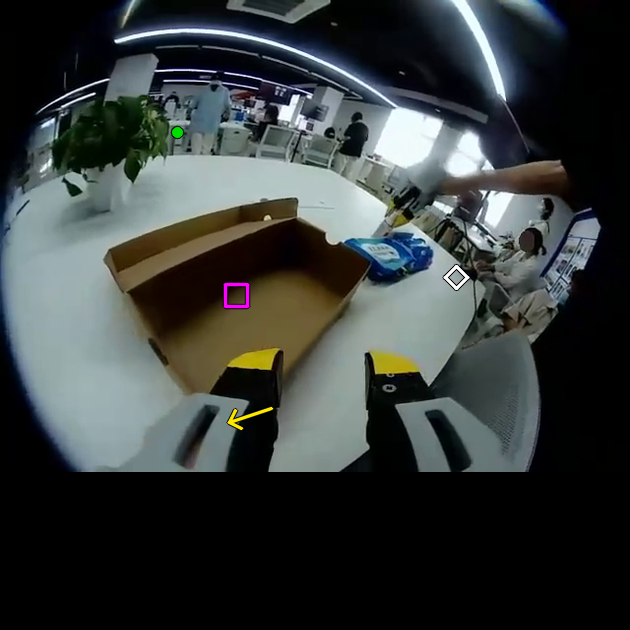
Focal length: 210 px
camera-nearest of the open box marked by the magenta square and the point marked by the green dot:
The open box marked by the magenta square.
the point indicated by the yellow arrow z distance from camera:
42 mm.
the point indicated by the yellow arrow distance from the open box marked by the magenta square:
262 mm.
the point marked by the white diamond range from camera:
621 mm.
